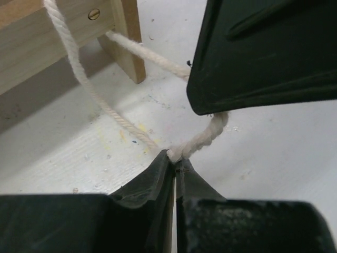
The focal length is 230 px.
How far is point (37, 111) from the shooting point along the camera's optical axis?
24.6 centimetres

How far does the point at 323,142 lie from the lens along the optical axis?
0.784 feet

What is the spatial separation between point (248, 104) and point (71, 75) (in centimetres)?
23.9

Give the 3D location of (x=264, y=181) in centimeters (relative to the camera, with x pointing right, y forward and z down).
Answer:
(9.7, 22.3, 5.6)

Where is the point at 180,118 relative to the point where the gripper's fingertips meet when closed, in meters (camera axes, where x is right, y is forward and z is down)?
(0.009, 0.097, -0.028)

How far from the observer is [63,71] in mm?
263

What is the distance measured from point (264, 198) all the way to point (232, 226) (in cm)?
21.4

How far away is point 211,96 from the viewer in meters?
0.083

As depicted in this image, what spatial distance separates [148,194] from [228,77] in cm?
4.8

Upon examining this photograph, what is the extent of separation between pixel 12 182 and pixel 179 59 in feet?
0.702

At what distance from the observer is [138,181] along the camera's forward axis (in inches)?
3.65

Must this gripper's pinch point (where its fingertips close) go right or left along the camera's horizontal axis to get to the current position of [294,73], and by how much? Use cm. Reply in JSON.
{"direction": "right", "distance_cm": 2.9}

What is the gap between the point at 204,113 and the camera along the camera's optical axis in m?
0.089

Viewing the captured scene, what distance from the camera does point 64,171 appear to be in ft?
0.736

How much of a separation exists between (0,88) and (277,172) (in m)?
0.250

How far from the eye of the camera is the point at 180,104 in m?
0.252

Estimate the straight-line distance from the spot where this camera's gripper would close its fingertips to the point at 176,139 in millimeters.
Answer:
89

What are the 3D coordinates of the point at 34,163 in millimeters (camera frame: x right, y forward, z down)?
(-129, 227, 36)

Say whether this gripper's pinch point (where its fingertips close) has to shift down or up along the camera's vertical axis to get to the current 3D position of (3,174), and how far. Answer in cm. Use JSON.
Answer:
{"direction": "down", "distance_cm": 2.7}

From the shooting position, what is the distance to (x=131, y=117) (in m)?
0.246

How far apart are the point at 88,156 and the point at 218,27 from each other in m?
0.195

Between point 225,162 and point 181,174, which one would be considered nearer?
point 181,174

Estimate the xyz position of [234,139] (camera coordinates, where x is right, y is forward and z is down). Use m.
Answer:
(0.071, 0.238, 0.014)

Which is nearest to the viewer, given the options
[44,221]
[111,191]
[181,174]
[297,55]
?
[44,221]

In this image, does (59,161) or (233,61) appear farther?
(59,161)

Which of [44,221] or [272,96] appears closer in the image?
[44,221]

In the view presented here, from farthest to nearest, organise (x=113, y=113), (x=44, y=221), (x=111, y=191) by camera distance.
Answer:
(x=113, y=113) → (x=111, y=191) → (x=44, y=221)
